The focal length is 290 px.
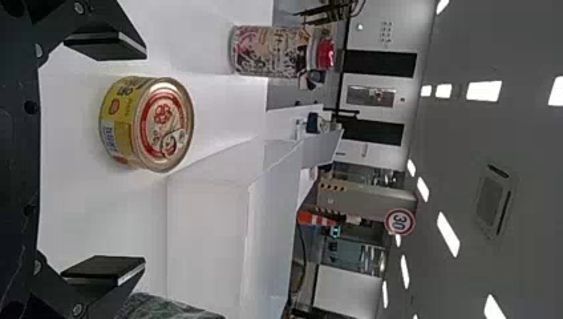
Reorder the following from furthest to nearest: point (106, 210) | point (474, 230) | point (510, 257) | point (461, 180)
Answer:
point (461, 180) → point (474, 230) → point (510, 257) → point (106, 210)

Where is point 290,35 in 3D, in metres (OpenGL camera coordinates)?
(0.010, 0.153, -0.356)

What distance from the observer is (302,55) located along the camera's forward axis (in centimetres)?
35.5

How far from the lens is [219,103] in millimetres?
380

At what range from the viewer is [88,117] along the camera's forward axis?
7.86 inches

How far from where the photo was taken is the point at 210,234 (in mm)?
286

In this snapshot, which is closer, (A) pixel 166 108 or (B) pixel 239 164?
(A) pixel 166 108

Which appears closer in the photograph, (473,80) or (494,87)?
(494,87)

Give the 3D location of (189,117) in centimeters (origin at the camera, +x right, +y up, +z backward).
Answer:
(-8.6, 3.8, -26.5)

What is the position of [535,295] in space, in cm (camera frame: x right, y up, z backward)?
(231.9, -125.5, -260.6)

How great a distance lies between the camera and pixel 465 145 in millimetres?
4707

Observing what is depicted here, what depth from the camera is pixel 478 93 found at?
14.803ft

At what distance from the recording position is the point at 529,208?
287.2 centimetres

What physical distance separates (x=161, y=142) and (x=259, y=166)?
12.4cm

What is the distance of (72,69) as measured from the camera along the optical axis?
0.18 m

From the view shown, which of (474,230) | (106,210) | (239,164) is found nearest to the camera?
(106,210)

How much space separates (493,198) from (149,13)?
4377mm

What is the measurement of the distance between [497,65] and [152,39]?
5.05 m

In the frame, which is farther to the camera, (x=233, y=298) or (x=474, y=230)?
(x=474, y=230)

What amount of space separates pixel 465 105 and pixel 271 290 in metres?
5.59

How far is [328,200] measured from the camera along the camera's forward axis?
7.80 metres

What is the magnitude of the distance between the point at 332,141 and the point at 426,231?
587.9cm

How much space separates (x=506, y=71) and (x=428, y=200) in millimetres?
3264
